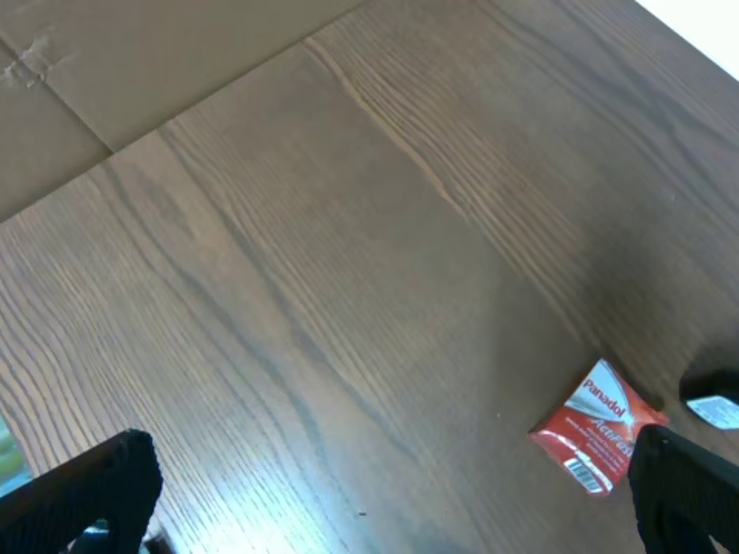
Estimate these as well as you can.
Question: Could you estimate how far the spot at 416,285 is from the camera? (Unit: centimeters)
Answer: about 47.6cm

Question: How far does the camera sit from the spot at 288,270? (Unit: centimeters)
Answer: about 48.6cm

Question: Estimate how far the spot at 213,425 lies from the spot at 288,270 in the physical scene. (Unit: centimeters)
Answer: about 15.6cm

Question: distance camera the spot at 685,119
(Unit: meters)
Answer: about 0.528m

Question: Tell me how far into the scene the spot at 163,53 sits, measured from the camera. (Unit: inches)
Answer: about 21.6in

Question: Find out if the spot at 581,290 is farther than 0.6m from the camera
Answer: no

